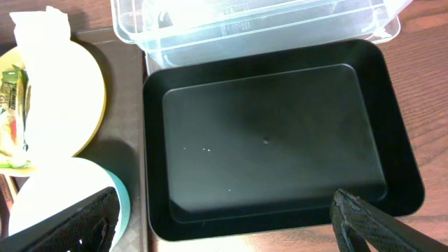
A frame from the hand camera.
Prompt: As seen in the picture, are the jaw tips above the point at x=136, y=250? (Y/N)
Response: Y

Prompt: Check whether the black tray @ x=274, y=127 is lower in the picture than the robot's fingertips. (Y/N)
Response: N

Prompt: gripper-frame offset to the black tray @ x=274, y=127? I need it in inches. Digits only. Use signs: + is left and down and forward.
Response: (-2.5, 1.8, 7.1)

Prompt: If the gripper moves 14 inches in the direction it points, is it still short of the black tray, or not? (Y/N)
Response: N

